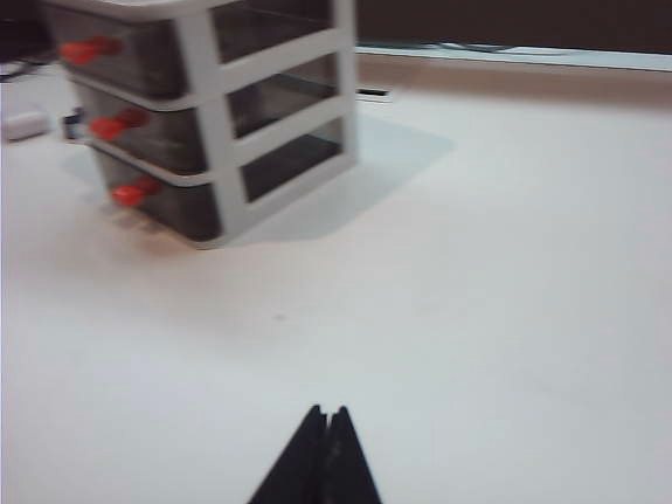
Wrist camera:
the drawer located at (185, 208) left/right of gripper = left
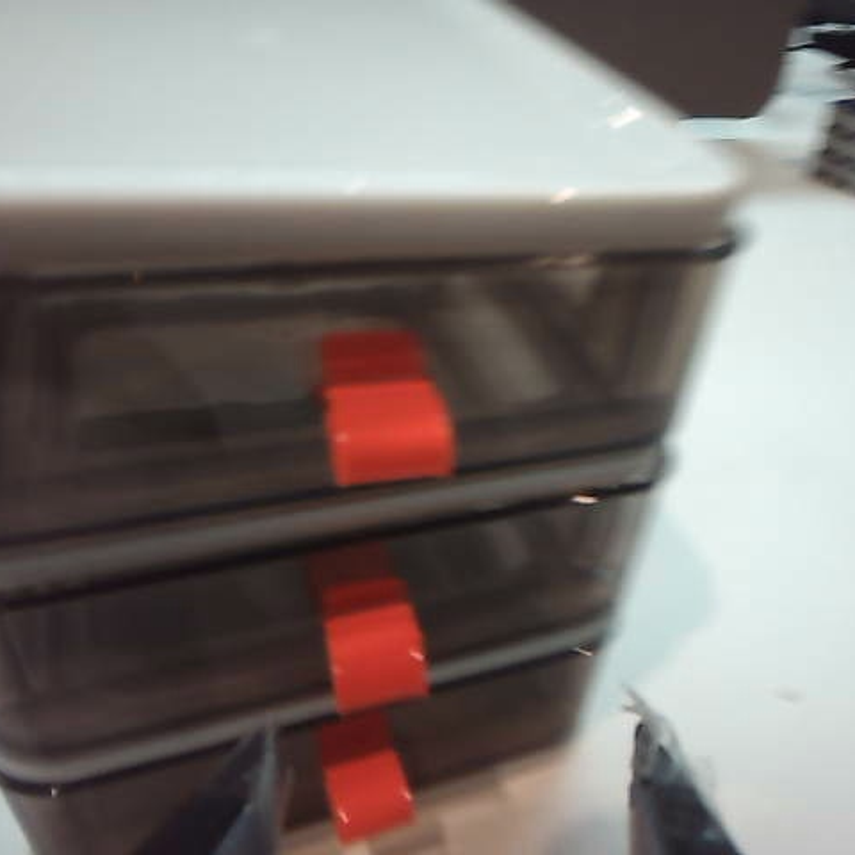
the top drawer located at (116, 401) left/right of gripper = left
